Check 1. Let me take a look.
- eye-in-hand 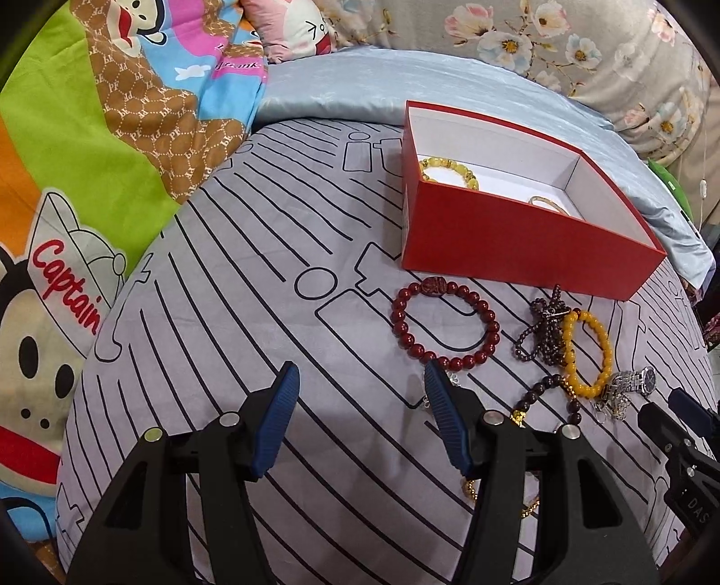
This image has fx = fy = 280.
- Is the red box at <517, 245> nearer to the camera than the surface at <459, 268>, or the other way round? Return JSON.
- {"answer": "red box at <517, 245>"}
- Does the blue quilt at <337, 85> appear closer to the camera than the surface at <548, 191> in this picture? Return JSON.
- {"answer": false}
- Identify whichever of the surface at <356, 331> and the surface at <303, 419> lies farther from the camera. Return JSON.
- {"answer": "surface at <356, 331>"}
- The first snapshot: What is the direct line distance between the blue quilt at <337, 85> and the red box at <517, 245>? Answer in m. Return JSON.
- {"answer_m": 0.396}
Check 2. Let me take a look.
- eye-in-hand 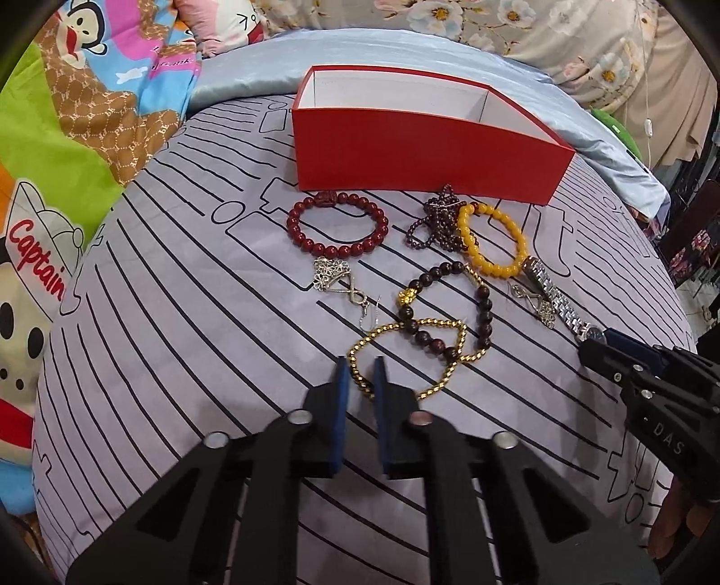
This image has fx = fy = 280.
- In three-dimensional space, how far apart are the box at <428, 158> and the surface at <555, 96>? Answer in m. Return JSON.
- {"answer_m": 1.020}
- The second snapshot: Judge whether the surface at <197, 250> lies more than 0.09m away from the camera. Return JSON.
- {"answer": true}
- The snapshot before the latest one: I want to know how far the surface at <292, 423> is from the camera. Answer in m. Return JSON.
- {"answer_m": 0.120}
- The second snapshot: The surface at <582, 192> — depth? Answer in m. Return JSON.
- {"answer_m": 0.246}
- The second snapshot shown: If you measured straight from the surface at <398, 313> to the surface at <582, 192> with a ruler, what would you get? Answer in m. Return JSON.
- {"answer_m": 0.308}
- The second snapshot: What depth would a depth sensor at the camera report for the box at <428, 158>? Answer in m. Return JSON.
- {"answer_m": 0.175}
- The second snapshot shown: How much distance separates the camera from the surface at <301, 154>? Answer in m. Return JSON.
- {"answer_m": 0.167}
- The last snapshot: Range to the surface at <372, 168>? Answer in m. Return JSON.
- {"answer_m": 0.182}
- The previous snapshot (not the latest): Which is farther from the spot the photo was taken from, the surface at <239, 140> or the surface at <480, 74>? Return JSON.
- {"answer": "surface at <480, 74>"}
